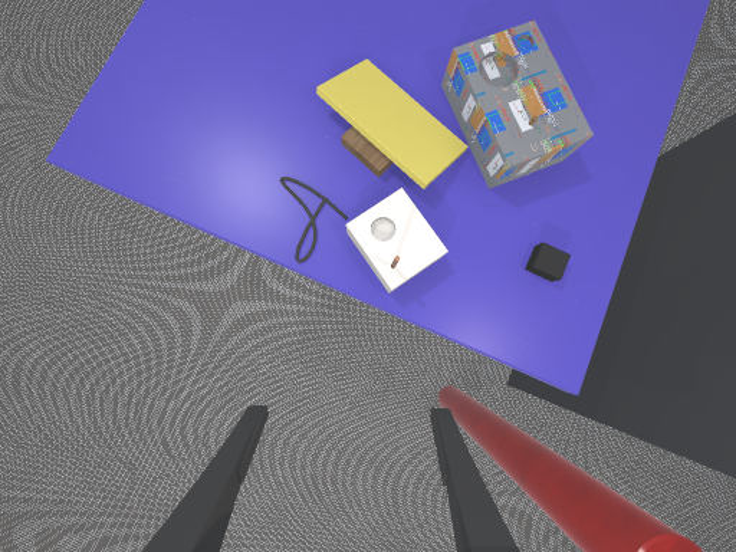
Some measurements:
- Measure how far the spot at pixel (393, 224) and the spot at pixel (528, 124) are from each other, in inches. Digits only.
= 7.2
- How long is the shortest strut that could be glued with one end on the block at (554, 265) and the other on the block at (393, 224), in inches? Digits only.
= 4.0
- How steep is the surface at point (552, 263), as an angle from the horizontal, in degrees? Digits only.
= 1
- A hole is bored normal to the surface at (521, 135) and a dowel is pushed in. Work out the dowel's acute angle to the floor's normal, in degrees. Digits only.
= 0
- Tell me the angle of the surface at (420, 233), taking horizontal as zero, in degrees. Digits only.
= 0
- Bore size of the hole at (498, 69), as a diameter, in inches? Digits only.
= 1.8
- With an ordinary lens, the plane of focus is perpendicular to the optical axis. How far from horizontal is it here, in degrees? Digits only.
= 8
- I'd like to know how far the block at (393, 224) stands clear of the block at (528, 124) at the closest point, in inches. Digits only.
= 4.0
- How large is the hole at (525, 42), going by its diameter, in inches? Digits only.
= 0.7
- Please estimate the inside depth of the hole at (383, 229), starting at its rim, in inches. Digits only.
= 0.4
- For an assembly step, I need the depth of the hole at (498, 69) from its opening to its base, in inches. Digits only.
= 0.4
